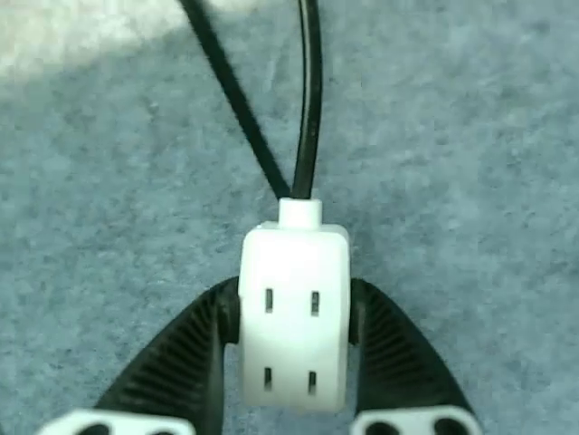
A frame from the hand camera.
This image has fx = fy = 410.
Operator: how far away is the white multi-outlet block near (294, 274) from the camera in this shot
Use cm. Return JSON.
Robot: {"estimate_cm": 10.5}
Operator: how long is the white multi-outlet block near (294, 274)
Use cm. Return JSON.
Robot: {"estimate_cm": 5.4}
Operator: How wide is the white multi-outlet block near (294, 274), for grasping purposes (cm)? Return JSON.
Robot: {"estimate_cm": 2.9}
